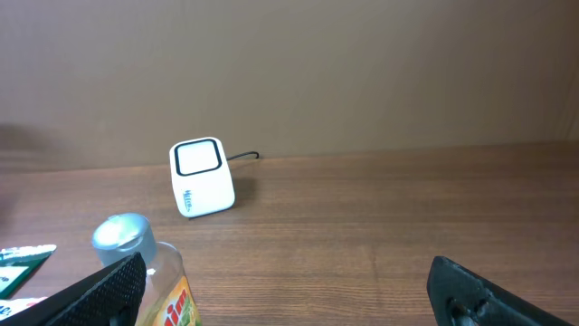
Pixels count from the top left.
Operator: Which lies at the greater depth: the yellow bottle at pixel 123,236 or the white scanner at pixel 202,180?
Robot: white scanner
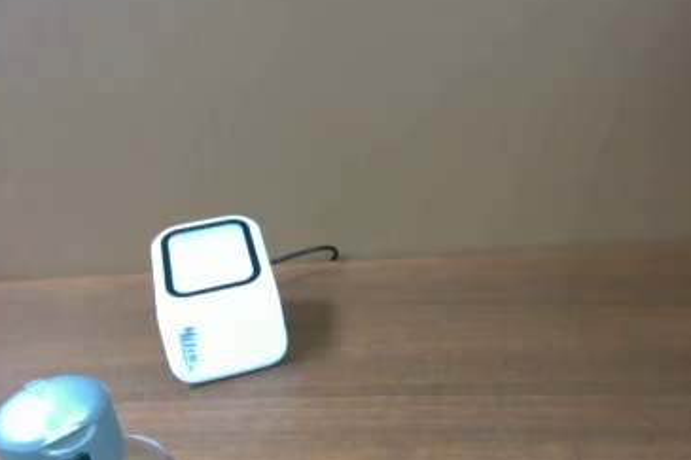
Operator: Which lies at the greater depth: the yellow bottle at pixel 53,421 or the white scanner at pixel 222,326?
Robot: white scanner
